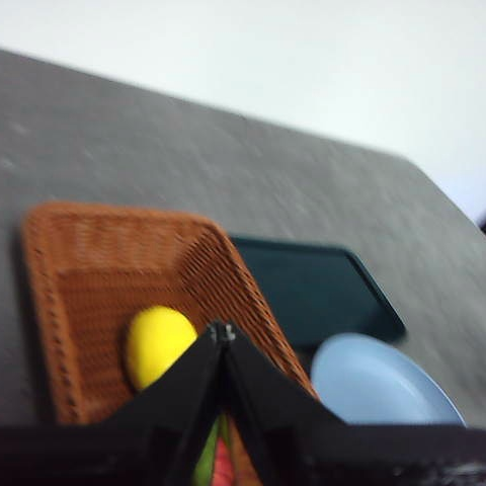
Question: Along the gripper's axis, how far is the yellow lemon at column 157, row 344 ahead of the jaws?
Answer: roughly 17.0 centimeters

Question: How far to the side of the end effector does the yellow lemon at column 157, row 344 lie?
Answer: 4.7 centimeters to the left

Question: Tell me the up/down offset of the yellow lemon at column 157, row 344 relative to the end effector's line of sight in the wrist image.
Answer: 11.3 centimeters down

